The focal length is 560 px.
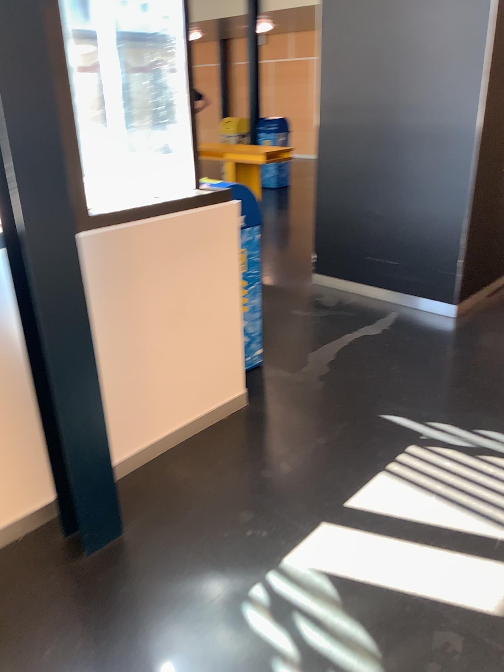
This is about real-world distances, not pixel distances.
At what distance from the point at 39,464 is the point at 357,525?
119 centimetres

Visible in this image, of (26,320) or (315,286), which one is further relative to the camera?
(315,286)

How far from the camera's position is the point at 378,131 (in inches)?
150

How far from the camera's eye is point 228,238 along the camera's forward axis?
264cm

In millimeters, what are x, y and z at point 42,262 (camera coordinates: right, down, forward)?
(-596, -189, 1588)

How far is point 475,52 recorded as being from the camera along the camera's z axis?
3.24 m

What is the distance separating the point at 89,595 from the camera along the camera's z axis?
1.83 metres

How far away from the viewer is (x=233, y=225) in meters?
2.71

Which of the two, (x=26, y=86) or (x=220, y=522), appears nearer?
(x=26, y=86)

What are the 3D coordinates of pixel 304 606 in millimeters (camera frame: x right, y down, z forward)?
(170, 878, 1761)

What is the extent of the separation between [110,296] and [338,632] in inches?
55.2

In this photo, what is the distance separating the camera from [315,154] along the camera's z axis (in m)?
4.23

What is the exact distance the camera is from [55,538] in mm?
2053

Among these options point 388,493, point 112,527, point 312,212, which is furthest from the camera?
point 312,212

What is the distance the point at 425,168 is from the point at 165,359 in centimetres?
227

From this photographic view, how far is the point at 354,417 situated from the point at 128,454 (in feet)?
3.65

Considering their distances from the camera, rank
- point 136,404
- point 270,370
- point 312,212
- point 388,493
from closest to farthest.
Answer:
point 388,493 → point 136,404 → point 270,370 → point 312,212

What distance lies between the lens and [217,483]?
234cm

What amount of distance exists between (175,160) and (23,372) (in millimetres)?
1115

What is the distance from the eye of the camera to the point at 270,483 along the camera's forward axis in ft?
7.66

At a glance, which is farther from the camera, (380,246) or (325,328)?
(380,246)

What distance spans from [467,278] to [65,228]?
2.91m

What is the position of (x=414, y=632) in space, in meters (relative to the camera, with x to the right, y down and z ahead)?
(0.49, 0.91, 1.67)
